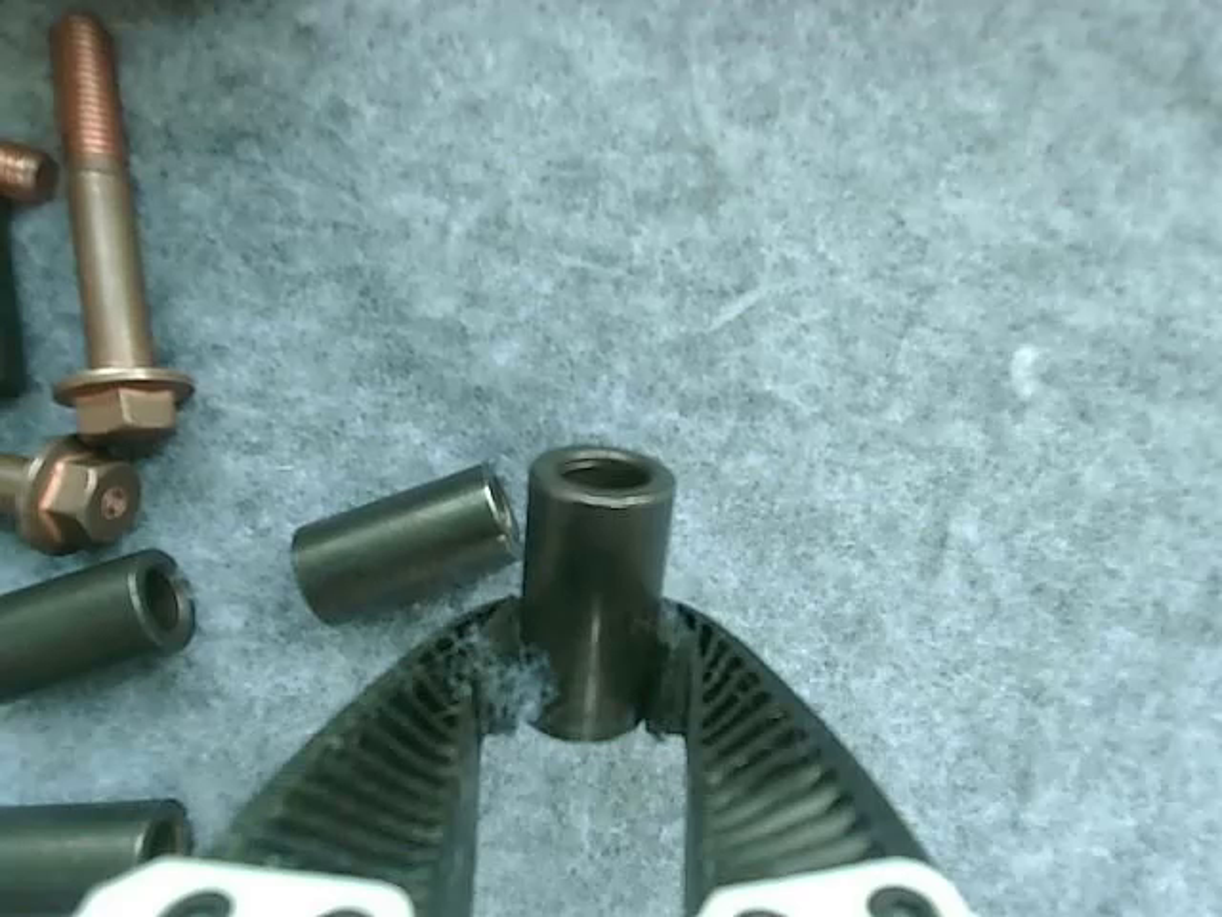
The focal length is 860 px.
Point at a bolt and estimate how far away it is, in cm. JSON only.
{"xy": [69, 497], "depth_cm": 13.7}
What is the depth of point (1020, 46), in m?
0.16
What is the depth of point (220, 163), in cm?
15.4
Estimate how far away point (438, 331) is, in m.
0.15
